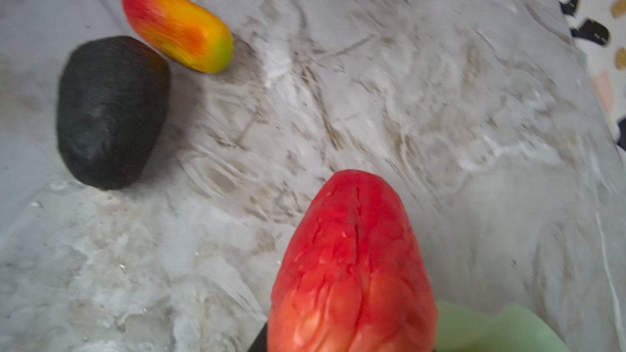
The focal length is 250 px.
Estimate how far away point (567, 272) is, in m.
0.262
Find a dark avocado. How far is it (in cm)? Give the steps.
Location: (113, 91)
Endpoints: (102, 188), (120, 36)
Span in the image = √((120 - 102)² + (188 - 36)²) = 153 px
Physical span ≈ 8.7 cm
Depth = focal length · physical span / span in the image = 250 · 8.7 / 153 = 14.2 cm
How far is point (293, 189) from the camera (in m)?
0.206
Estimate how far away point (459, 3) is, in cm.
30.6
